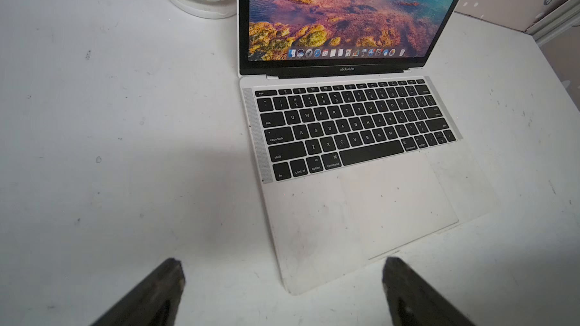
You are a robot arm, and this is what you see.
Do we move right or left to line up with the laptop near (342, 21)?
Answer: right
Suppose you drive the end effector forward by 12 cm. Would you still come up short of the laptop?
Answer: yes
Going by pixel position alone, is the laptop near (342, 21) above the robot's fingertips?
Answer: yes
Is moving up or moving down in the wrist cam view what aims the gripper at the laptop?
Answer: up
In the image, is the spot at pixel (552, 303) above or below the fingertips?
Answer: below
